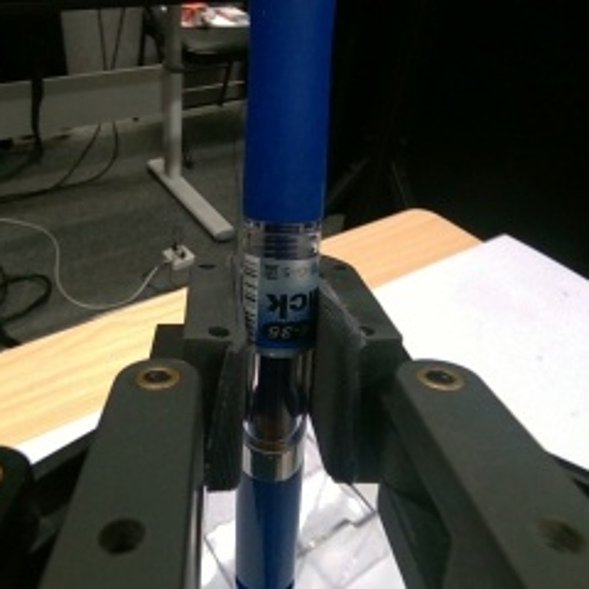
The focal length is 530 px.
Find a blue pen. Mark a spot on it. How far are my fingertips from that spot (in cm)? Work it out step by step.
Where the fingertips would meet: at (278, 304), depth ≈ 11.2 cm
Blue pen: at (278, 67), depth ≈ 8.5 cm
Ahead = object depth − fingertip depth = 8.5 − 11.2 = -2.7 cm
Right of the fingertips ≈ -0.2 cm
Down from the fingertips ≈ -3.8 cm
Straight-line distance = √(ahead² + right² + down²) = √((-2.7)² + (-0.2)² + (-3.8)²) = 4.7 cm
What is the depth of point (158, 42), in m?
1.80
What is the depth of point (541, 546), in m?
0.05
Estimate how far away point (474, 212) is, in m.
1.14
